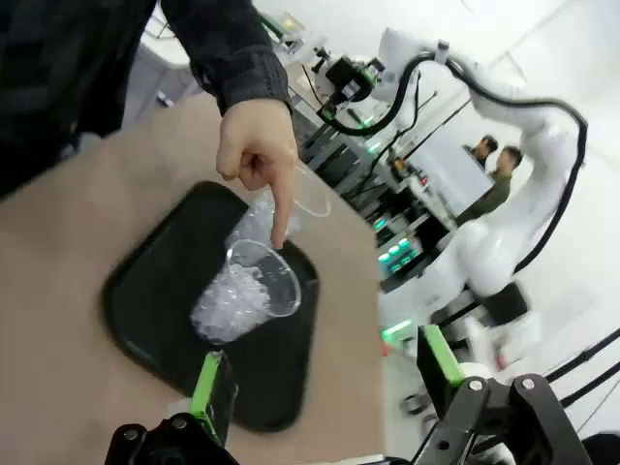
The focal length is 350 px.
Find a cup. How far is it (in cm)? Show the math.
Pixel: (250, 268)
Edges: (224, 343), (277, 254)
Size in the image = √((277 - 224)² + (343 - 254)²) = 104 px
Actual size ≈ 11.8 cm
Distance from the camera = focal length × actual size / size in the image = 350 × 11.8 / 104 = 39.7 cm
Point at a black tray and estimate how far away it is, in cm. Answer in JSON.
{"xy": [151, 291], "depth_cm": 36.7}
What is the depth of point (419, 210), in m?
2.639
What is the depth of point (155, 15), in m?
0.843
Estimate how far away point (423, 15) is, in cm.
281.3
